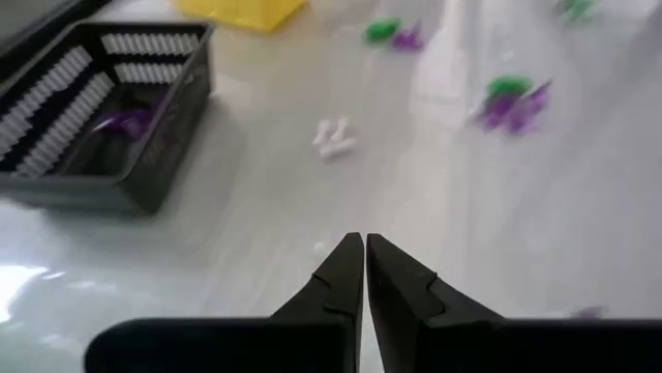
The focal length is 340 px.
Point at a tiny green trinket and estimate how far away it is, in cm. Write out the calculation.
Position in the image: (383, 29)
Edge pixels: (365, 36), (399, 24)
Apparent size = √((399 - 365)² + (36 - 24)²) = 36 px
Physical size ≈ 3.4 cm
Depth = focal length · physical size / apparent size = 340 · 3.4 / 36 = 32.1 cm
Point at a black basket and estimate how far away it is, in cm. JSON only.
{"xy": [114, 66], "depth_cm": 27.3}
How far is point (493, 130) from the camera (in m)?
0.245
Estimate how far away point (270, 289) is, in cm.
18.0
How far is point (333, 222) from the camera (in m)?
0.204
